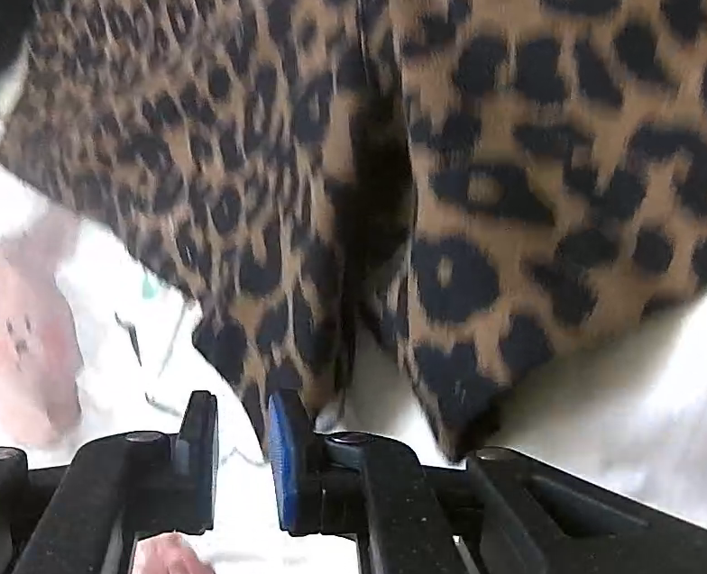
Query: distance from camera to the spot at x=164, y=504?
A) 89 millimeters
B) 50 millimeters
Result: A)
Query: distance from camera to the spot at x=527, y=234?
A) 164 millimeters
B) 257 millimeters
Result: A)
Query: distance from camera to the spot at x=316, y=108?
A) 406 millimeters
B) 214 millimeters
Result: B)
